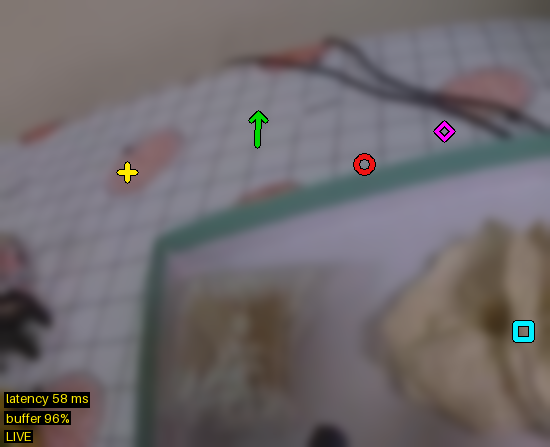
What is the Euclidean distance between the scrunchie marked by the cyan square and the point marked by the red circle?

17.7 cm

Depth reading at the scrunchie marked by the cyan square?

16.0 cm

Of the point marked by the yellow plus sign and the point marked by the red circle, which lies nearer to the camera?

the point marked by the red circle

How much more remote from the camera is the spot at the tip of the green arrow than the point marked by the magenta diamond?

8.2 cm

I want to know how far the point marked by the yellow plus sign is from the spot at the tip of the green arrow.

11.3 cm

